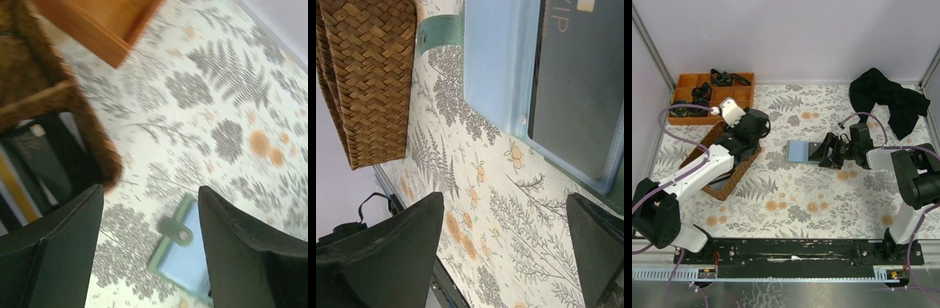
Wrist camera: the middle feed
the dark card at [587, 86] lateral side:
Right
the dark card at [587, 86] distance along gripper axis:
0.9 inches
